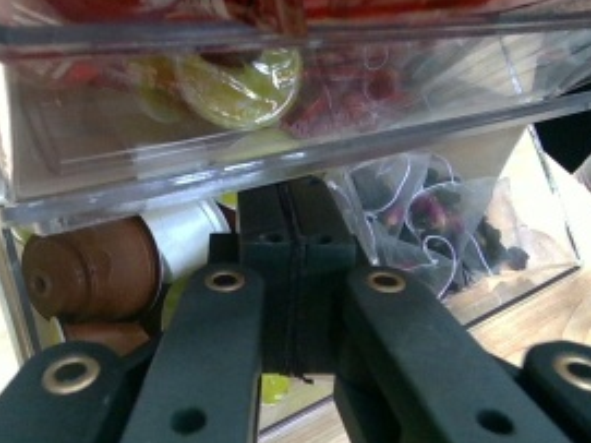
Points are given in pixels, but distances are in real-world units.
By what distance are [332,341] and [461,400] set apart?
3.6cm

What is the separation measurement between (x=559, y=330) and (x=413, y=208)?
157mm

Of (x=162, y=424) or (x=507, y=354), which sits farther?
(x=507, y=354)

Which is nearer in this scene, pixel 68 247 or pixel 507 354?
pixel 68 247

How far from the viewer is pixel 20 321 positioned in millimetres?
139

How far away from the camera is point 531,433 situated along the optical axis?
0.052m

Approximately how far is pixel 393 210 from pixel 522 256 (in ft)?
0.258

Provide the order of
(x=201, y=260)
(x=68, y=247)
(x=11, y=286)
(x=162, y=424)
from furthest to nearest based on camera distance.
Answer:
(x=201, y=260)
(x=68, y=247)
(x=11, y=286)
(x=162, y=424)

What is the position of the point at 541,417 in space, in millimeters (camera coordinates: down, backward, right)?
(21, -54, 26)

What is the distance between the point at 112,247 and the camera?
16.5 cm

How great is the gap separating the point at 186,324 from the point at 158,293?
118 mm

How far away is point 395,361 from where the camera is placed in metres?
0.062

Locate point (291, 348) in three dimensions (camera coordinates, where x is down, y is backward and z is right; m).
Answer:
(0.024, -0.090, -0.001)

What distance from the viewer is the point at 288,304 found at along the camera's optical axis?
8.8cm

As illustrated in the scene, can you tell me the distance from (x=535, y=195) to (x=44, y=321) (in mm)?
250

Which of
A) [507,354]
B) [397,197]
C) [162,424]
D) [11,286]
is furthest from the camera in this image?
[507,354]

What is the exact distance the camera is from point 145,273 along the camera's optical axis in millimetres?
171

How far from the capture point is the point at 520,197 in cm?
27.5

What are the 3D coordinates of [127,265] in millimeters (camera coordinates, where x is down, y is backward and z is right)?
(16, -166, -61)

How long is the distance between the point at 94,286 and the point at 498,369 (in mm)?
135

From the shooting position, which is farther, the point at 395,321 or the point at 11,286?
the point at 11,286

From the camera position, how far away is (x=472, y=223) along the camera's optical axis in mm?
269

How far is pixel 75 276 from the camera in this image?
155 mm
